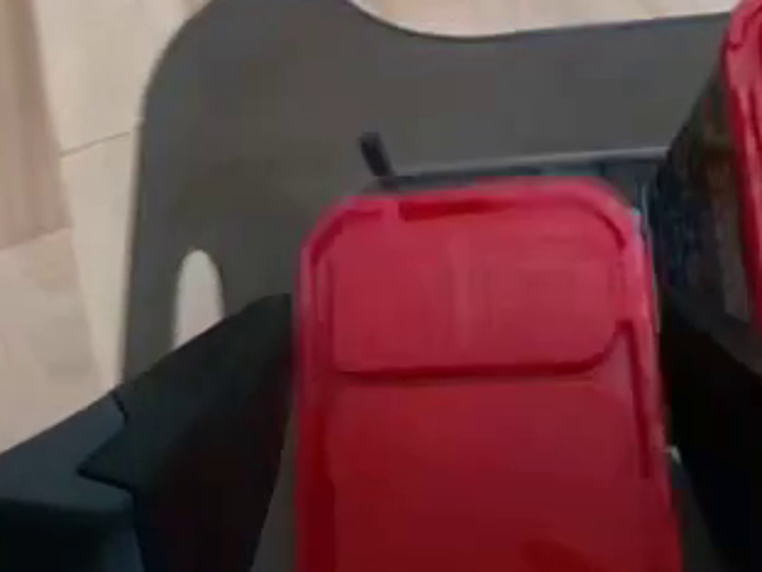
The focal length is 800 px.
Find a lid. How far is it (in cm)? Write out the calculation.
Position in the image: (470, 275)
Edge pixels: (293, 406), (660, 401)
Apparent span = √((660 − 293)² + (406 − 401)²) = 367 px
Physical span ≈ 4.3 cm
Depth = focal length × physical span ÷ apparent span = 800 × 4.3 ÷ 367 = 9.4 cm
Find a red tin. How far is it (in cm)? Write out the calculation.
Position in the image: (470, 355)
Edge pixels: (291, 406), (660, 401)
Apparent span = √((660 − 291)² + (406 − 401)²) = 369 px
Physical span ≈ 4.4 cm
Depth = focal length × physical span ÷ apparent span = 800 × 4.4 ÷ 369 = 9.5 cm
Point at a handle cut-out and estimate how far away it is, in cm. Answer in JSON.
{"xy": [191, 275], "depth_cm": 20.1}
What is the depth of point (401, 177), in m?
0.201
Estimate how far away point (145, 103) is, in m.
0.218
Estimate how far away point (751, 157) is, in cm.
10.5
